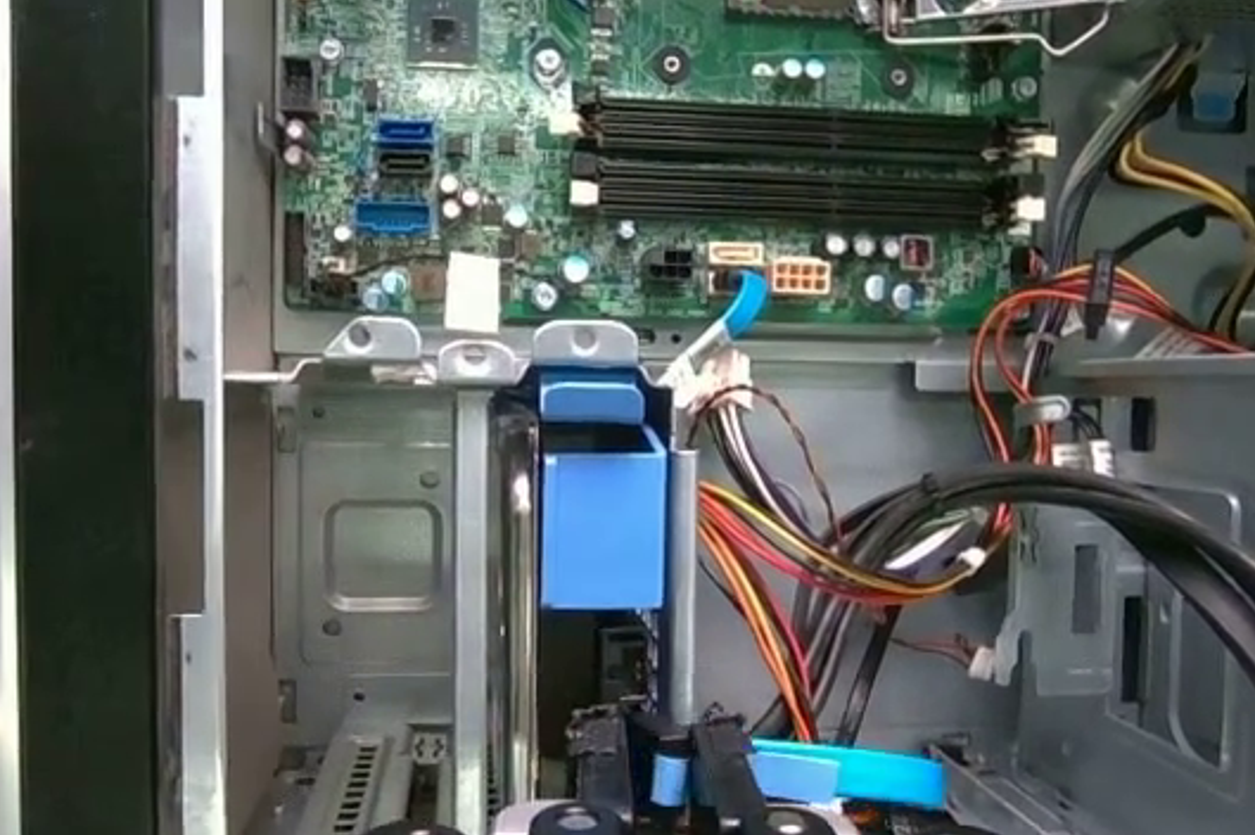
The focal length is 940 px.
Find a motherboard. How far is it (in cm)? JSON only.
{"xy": [589, 65], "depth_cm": 29.1}
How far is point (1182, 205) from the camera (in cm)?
32.7
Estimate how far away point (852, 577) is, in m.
0.245
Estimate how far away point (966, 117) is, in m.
0.300
